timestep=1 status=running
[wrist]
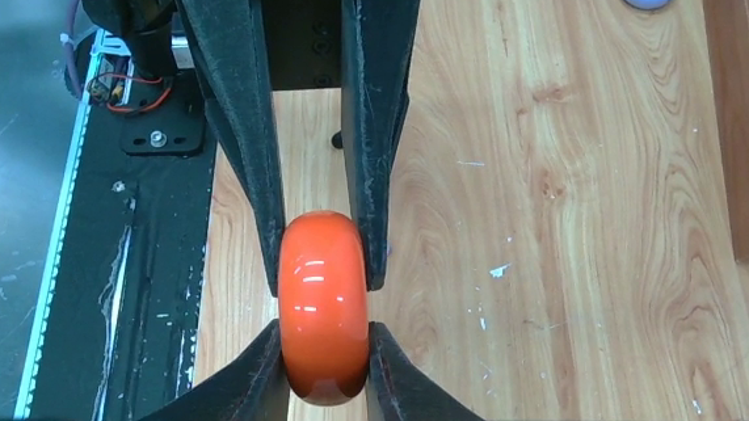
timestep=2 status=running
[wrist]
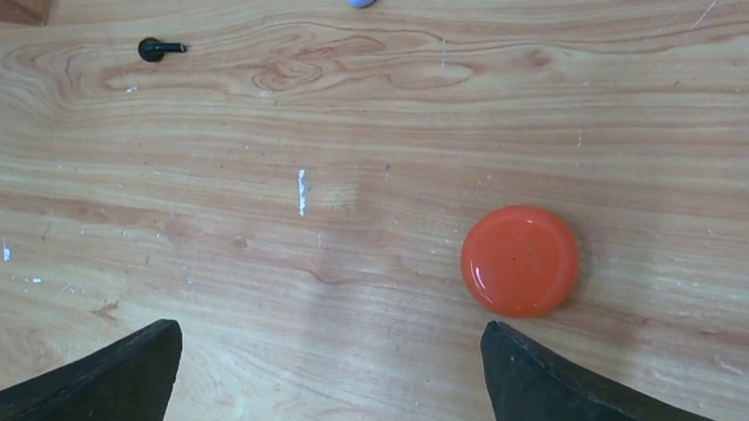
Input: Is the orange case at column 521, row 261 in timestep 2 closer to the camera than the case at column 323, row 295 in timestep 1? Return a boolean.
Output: False
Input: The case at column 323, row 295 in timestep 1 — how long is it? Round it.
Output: 2 inches.
